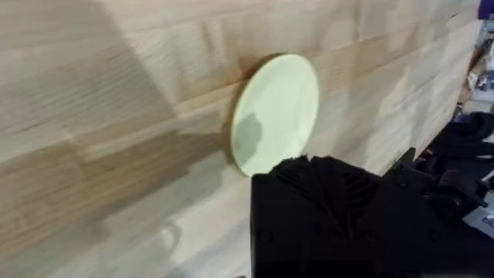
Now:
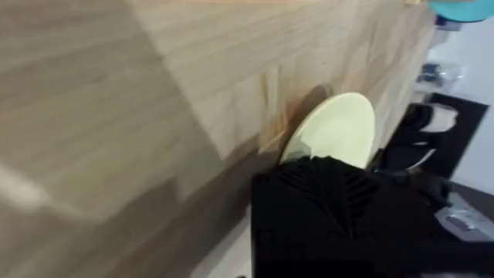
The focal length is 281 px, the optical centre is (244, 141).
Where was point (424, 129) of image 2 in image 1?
[486, 139]
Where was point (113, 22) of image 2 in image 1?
out of view
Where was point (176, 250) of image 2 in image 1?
[126, 152]
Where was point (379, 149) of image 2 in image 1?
[411, 148]
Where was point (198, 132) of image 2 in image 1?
[137, 56]
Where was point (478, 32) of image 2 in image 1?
out of view
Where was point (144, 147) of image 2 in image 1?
[86, 54]
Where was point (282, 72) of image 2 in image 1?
[226, 26]
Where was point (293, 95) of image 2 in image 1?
[247, 51]
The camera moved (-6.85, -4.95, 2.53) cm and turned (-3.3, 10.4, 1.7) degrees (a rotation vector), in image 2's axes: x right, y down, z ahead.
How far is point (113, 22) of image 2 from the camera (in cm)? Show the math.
In image 1: out of view, so can't triangulate
Depth by eye ≈ 7.2 cm
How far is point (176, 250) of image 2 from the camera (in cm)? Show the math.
In image 1: (126, 152)
Lens distortion: small
Corrected for the turn = (126, 152) rotated by (3.3, -10.4, -1.7) degrees = (61, 141)
Shift in x = 61 − 176 = -115 px
Pixels from centre = 61 − 244 = -183 px
Depth = (focal length × move right − pixels from centre × move ahead) / shift = (281 × (-6.85) − (-183) × 2.53) / (-115) = (-1924.85 − (-462.99)) / (-115) = -1461.86 / (-115) = 12.7 cm
